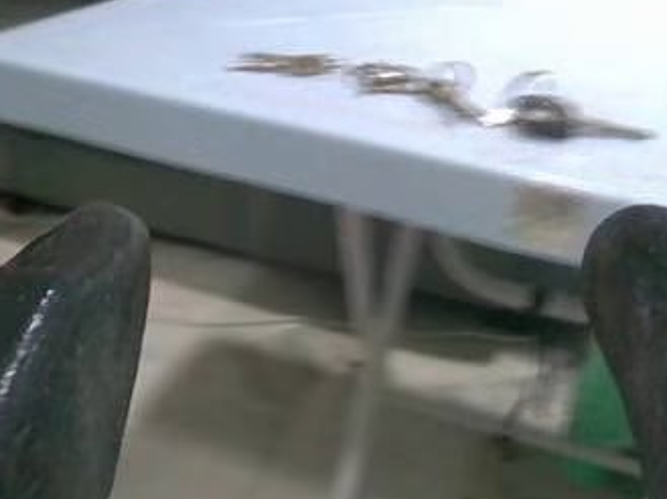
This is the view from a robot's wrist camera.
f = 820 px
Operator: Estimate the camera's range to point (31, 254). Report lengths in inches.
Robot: 3.2 inches
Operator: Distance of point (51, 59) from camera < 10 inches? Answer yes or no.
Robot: no
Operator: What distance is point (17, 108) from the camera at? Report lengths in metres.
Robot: 0.523 metres
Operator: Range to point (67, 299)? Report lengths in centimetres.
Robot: 7.3 centimetres
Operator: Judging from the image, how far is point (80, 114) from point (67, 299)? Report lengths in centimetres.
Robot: 46.4 centimetres
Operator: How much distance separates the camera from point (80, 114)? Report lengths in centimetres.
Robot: 50.8 centimetres
